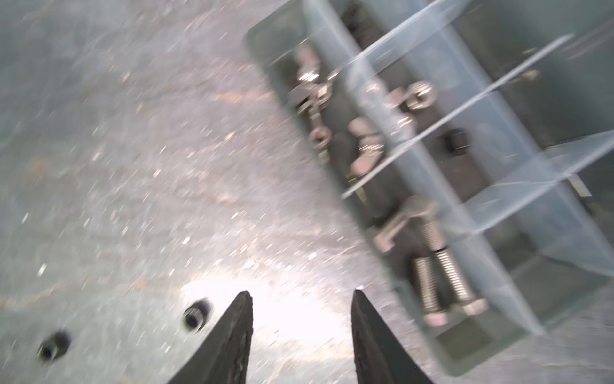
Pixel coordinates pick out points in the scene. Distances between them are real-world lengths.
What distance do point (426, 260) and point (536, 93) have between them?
0.545 ft

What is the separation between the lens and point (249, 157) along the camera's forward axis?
225mm

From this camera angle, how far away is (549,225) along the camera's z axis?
168 millimetres

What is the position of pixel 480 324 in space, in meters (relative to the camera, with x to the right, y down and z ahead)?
(0.142, 0.104, 0.170)

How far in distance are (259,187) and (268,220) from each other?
33 mm

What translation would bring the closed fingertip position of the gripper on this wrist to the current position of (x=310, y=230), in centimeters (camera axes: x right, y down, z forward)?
(0.9, -0.8, 12.1)

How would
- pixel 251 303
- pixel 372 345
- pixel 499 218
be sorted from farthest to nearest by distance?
pixel 499 218
pixel 251 303
pixel 372 345

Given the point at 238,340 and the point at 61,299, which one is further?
the point at 61,299

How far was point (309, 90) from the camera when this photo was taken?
206 millimetres

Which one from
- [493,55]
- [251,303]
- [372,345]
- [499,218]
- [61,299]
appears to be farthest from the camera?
[61,299]

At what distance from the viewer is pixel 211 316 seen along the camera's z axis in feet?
0.717

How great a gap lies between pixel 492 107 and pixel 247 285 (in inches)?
9.92

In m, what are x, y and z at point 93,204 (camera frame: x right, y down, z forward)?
(-0.232, 0.021, 0.239)

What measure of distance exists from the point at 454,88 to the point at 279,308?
0.798 feet

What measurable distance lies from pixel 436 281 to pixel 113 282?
12.91 inches

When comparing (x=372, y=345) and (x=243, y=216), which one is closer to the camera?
(x=372, y=345)

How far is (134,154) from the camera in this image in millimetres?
238

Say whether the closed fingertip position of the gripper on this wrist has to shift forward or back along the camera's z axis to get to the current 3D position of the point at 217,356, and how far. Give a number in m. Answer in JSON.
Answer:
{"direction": "back", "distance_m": 0.033}

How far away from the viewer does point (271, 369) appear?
210 mm

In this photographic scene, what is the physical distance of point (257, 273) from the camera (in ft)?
0.712

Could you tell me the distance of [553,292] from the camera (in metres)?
0.161

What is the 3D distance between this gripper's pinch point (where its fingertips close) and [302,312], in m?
0.134

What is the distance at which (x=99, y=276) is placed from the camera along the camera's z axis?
23.2 cm

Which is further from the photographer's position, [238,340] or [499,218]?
[499,218]

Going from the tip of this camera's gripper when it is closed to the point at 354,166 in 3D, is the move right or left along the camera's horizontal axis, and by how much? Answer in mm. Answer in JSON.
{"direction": "right", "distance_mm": 49}

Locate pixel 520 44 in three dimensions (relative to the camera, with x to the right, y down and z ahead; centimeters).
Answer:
(18.1, -10.8, 17.8)

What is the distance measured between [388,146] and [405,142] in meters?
0.033
